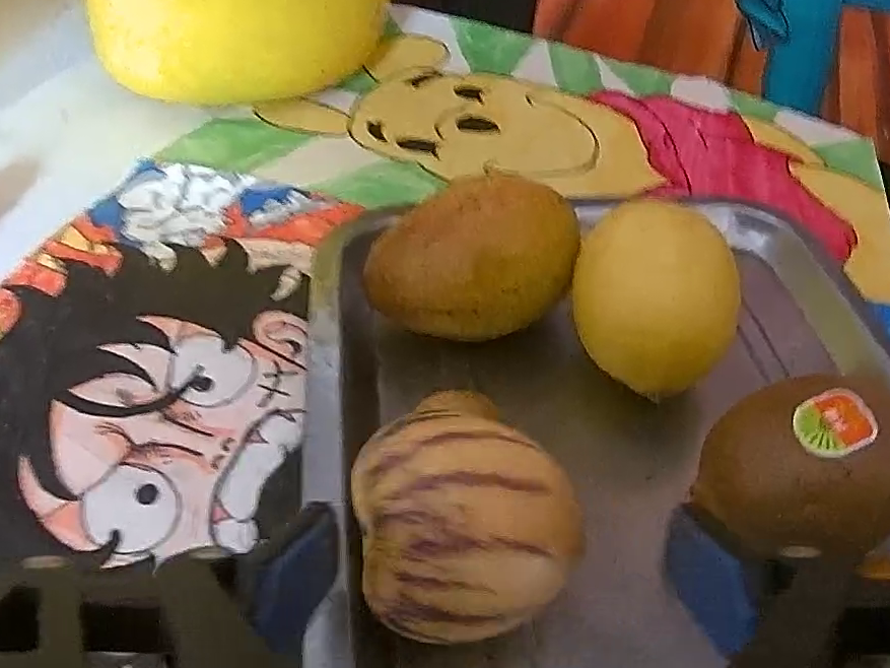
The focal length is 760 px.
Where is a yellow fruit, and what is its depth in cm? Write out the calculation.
Location: (658, 277)
Opposite edges: (636, 391), (675, 204)
Apparent size = √((675 − 636)² + (391 − 204)²) = 191 px
Real size ≈ 5.9 cm
Distance from the camera = focal length × real size / apparent size = 760 × 5.9 / 191 = 23.5 cm
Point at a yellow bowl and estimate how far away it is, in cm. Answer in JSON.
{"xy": [280, 20], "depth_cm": 32.8}
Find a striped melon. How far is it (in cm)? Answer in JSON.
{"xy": [466, 511], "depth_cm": 14.3}
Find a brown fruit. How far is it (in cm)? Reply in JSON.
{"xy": [815, 461], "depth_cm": 16.9}
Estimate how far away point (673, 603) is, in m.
0.19
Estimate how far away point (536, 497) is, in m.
0.14
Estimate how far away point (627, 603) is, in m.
0.19
